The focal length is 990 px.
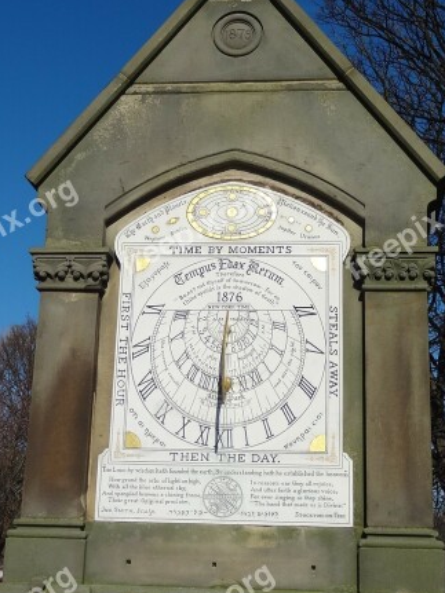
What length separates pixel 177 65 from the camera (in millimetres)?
9373

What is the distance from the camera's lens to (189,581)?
26.0ft

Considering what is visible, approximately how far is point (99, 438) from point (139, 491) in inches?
22.6

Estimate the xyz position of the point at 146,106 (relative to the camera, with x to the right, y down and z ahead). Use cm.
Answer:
(-71, -178, 925)

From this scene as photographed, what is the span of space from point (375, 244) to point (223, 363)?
1.66m

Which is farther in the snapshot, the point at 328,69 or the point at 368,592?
the point at 328,69

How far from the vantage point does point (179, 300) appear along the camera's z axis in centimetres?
865

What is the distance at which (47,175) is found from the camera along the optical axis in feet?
30.0

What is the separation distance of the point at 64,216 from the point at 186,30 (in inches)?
85.9

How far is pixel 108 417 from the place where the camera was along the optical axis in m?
8.42

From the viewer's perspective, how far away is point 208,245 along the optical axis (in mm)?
8798

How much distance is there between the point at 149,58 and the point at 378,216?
2.69 m

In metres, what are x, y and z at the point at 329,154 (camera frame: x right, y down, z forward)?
(0.97, -1.27, 8.86)

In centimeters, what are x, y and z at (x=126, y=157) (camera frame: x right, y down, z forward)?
(-89, -128, 912)

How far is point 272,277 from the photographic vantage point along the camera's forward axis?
8.61 meters

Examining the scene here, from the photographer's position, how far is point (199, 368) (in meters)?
8.45

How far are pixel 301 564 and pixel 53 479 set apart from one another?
214 centimetres

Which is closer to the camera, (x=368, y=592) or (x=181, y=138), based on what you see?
(x=368, y=592)

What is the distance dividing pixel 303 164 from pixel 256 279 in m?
1.16

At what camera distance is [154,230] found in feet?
29.3
